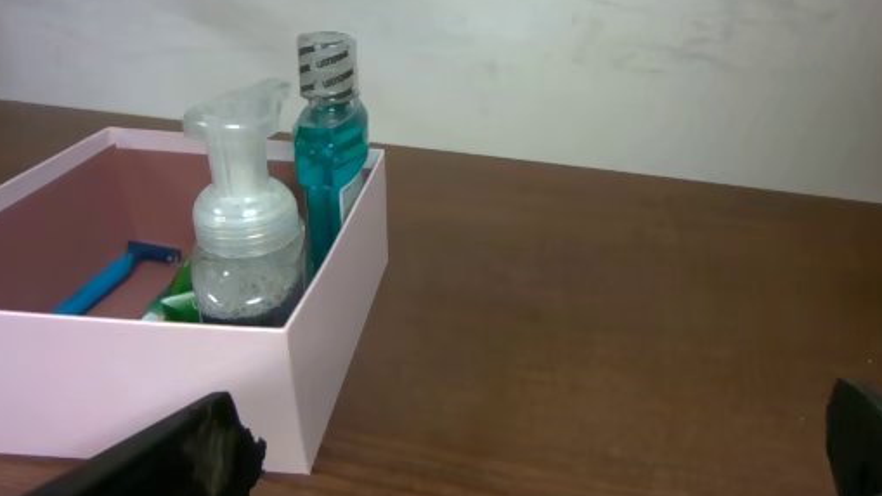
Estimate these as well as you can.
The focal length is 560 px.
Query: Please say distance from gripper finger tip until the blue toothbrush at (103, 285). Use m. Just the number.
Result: 0.379
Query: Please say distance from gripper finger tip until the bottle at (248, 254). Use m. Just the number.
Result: 0.178
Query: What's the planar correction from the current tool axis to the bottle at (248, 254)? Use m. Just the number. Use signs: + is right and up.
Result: -0.110, -0.040
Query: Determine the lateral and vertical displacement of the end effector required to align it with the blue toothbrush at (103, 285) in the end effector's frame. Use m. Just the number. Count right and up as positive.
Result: -0.268, -0.120
